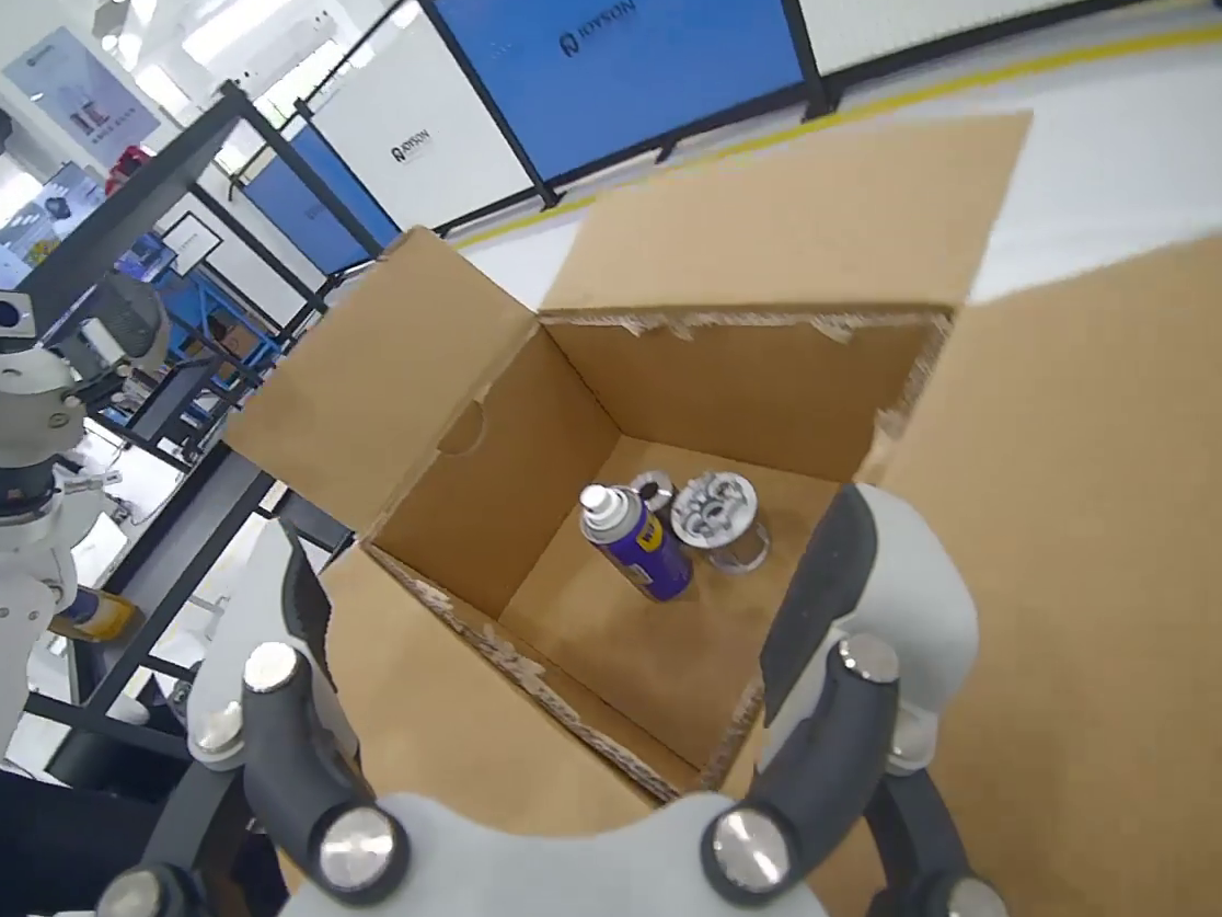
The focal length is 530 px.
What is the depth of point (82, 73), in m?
2.681
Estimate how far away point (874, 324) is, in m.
0.244
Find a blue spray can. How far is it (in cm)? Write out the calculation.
Location: (618, 524)
Edge pixels: (612, 561), (656, 517)
Apparent span = sqrt((656 - 612)**2 + (561 - 517)**2) = 62 px
Physical span ~ 4.0 cm
Distance = focal length * physical span / apparent span = 530 * 4.0 / 62 = 34.2 cm
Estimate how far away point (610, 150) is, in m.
2.632
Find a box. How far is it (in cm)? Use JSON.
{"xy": [471, 415], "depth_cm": 42.3}
